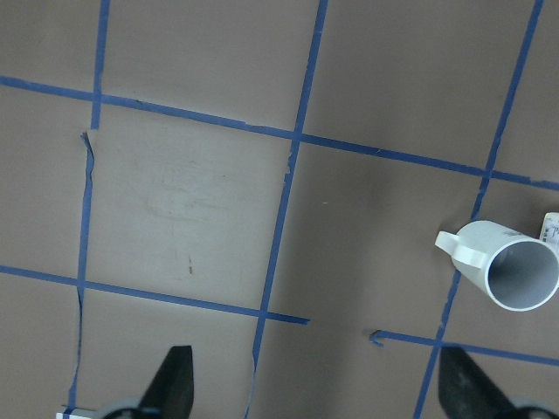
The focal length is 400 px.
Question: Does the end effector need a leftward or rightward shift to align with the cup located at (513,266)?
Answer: Right.

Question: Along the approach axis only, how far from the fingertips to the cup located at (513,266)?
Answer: About 12.9 inches.

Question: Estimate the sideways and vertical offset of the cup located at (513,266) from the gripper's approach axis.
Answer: Right: 10.6 inches, down: 1.8 inches.

